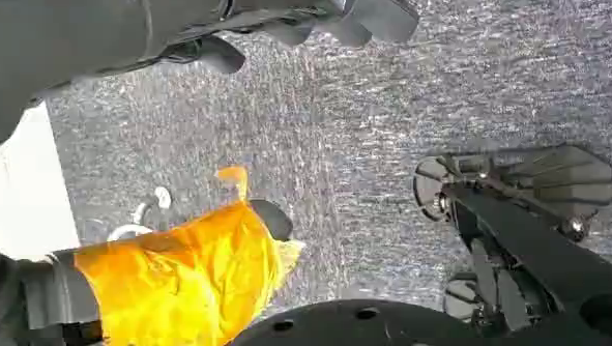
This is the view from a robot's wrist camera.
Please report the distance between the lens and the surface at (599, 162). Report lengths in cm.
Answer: About 54.6 centimetres.
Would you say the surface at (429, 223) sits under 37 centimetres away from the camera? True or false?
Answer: False
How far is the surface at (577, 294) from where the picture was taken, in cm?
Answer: The camera is 26.8 centimetres from the surface at (577, 294).
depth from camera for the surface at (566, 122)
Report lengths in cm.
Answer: I'd estimate 56.2 centimetres.
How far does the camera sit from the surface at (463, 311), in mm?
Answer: 714 millimetres or so.
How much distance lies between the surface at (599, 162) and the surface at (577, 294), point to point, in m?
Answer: Estimated: 0.353 metres.
